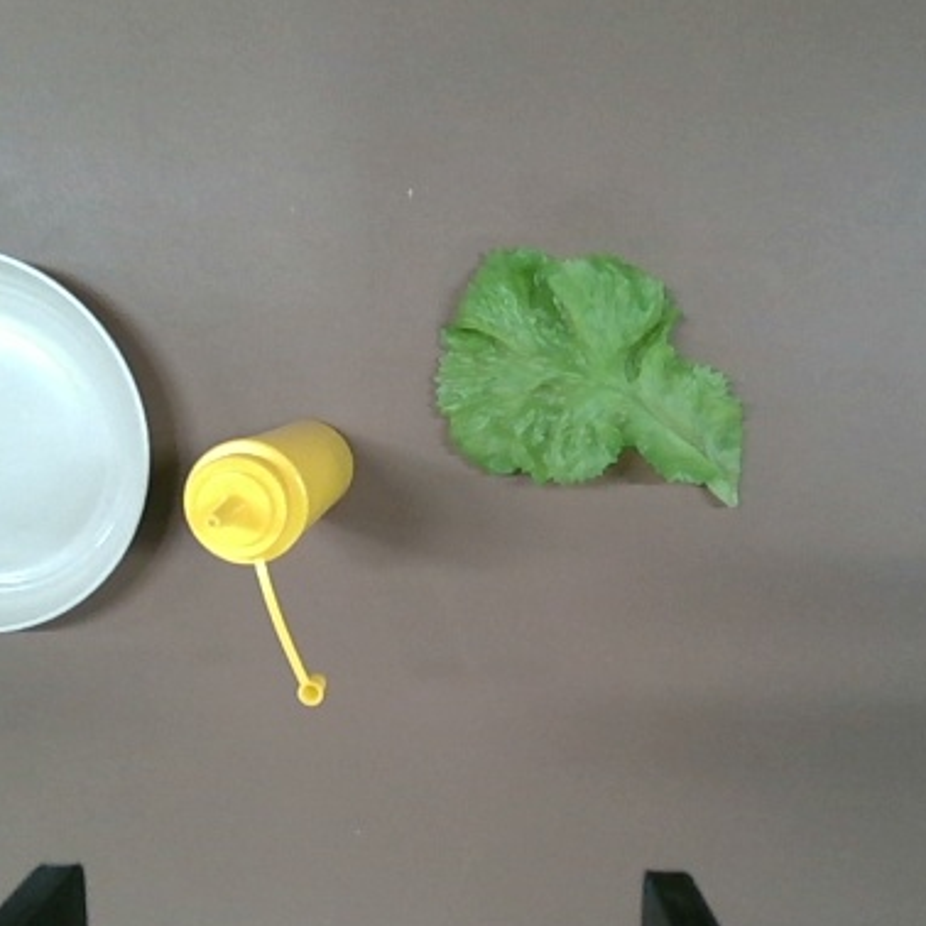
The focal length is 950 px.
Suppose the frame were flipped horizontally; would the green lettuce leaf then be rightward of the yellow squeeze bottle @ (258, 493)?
no
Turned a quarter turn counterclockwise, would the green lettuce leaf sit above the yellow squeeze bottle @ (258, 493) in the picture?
yes
